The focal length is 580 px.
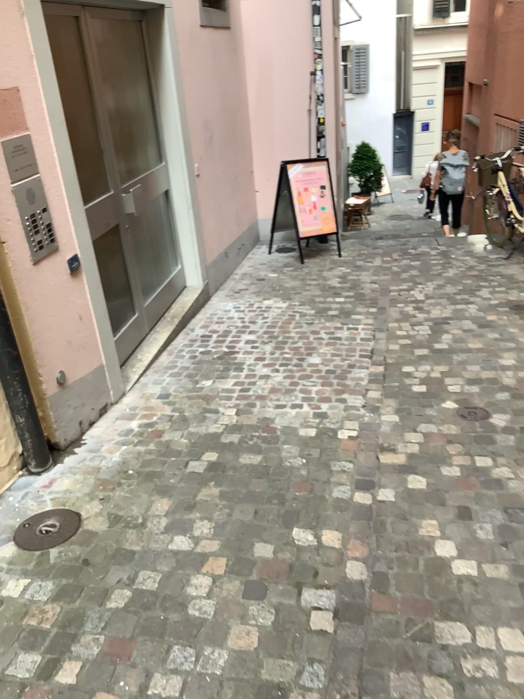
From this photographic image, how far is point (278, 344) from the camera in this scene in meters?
4.38

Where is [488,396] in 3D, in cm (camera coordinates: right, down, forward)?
(129, 31, 332)

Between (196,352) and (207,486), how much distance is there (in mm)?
1800

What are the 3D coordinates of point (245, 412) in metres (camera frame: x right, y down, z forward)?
(-0.09, 0.40, 3.34)

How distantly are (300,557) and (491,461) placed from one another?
1.08m

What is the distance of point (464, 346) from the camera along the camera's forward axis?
159 inches

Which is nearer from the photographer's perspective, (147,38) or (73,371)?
(73,371)

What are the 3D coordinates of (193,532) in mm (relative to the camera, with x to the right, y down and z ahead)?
(-263, 748, 2295)

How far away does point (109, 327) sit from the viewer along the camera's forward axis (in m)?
3.90

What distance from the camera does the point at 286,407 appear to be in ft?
11.1

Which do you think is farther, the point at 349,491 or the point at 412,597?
the point at 349,491

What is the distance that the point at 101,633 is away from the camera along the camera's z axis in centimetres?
184

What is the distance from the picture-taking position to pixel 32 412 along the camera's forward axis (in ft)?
9.04

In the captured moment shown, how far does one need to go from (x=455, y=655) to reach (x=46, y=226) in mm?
2473

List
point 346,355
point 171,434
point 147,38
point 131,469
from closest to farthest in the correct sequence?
point 131,469, point 171,434, point 346,355, point 147,38

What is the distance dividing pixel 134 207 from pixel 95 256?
2.67ft

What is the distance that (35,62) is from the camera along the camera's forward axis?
2645 millimetres

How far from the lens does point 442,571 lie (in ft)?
6.70

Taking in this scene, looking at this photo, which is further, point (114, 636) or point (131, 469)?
point (131, 469)

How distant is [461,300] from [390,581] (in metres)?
3.45

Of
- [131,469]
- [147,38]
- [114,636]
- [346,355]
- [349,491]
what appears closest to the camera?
[114,636]

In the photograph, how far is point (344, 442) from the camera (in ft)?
9.65

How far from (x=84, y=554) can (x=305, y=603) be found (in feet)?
2.81
